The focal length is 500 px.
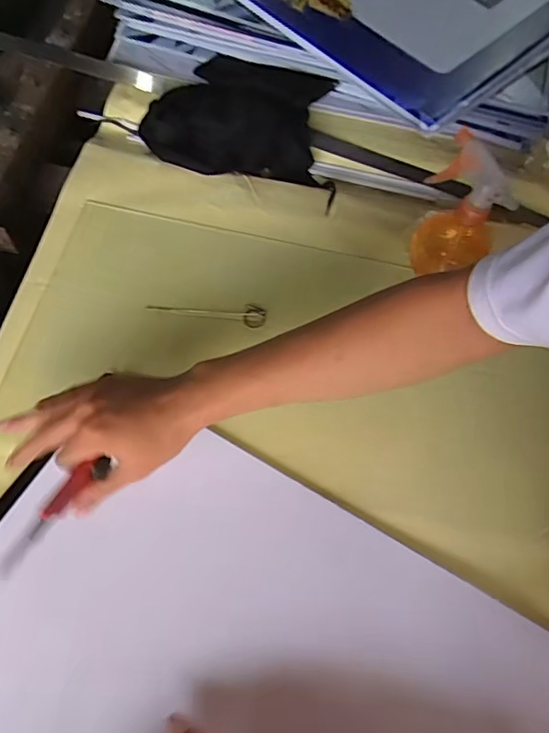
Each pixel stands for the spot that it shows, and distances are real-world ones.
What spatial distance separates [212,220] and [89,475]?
35.5cm

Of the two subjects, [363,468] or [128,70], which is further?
[128,70]

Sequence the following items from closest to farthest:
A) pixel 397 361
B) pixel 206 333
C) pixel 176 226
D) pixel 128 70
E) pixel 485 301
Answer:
pixel 485 301, pixel 397 361, pixel 206 333, pixel 176 226, pixel 128 70

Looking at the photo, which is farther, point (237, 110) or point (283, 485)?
point (237, 110)

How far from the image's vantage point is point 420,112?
1.992 ft

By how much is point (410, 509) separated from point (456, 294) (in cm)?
22.9

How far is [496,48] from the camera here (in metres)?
0.668

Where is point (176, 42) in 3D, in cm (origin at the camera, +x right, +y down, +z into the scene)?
(-13.9, -45.8, 71.0)

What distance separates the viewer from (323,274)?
1.981 ft

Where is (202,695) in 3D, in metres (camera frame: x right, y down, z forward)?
(-0.060, 0.272, 0.415)

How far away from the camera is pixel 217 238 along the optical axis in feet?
2.035

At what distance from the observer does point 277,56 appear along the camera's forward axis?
0.684 meters

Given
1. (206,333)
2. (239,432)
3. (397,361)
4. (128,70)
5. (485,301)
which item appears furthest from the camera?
(128,70)

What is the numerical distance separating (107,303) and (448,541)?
1.444 ft

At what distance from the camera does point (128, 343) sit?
0.560m

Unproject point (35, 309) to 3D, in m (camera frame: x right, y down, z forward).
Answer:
(-0.264, -0.063, 0.554)

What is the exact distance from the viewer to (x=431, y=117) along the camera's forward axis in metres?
0.606

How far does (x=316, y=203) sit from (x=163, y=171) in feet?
0.676

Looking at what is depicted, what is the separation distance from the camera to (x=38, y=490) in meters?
0.470

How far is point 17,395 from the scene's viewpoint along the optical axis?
0.523 metres

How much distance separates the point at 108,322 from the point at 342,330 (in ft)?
0.930

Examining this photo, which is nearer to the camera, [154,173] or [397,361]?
[397,361]

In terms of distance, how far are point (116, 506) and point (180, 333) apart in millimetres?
196
